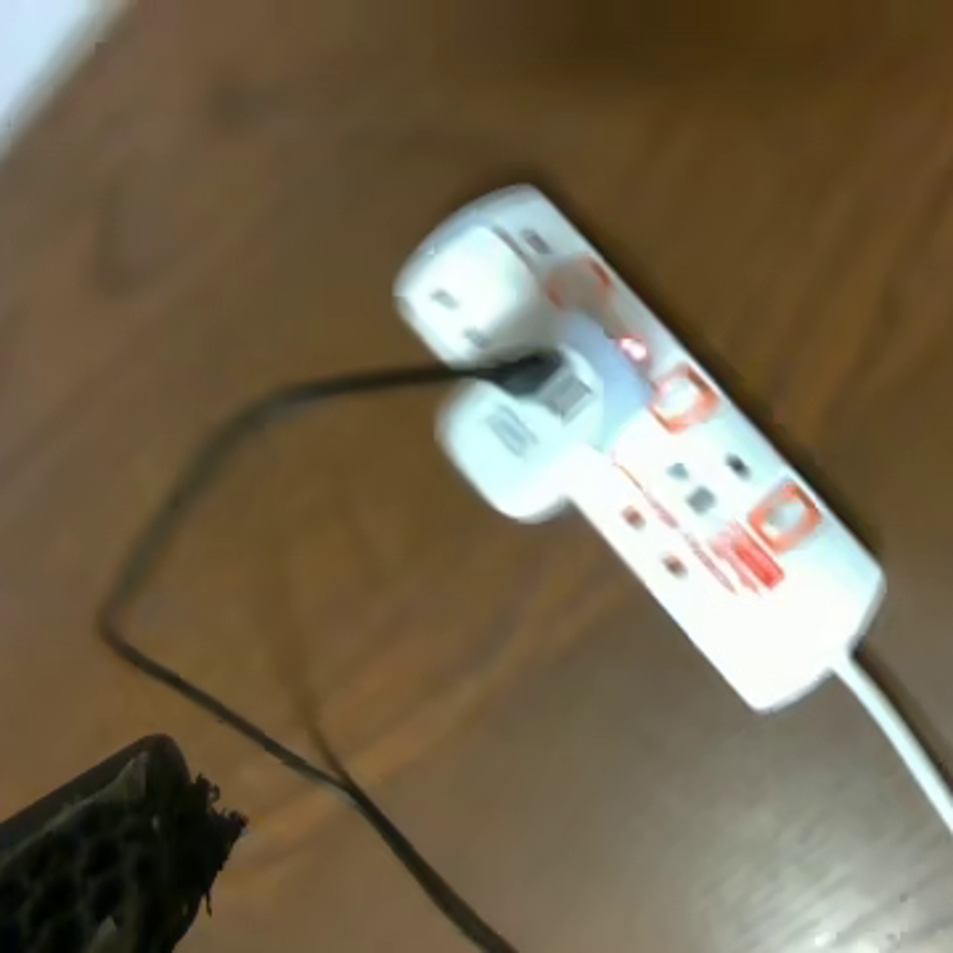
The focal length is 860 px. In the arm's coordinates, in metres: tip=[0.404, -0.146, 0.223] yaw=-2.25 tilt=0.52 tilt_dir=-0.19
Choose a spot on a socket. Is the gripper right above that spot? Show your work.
Socket: pixel (671, 472)
Spot straight below the gripper: (753, 590)
Error right in the picture: about -0.028 m
Error up in the picture: about 0.040 m
Picture right, in the arm's axes = (cos(yaw), sin(yaw)) = (cos(-2.25), sin(-2.25)) = (-0.628, -0.778)
Picture up, in the arm's axes = (-sin(yaw), cos(yaw)) = (0.778, -0.628)
Move = error right * picture right + error up * picture up = -0.028 * (-0.628, -0.778) + 0.040 * (0.778, -0.628) = (0.049, -0.003) m
Target = tip + move = (0.404, -0.146) + (0.049, -0.003) = (0.453, -0.149) m
Distance to move = sqrt(0.049^2 + (-0.003)^2) = 0.049 m
Lined up (within 0.02 m)? 0.049 >= 0.02, so no
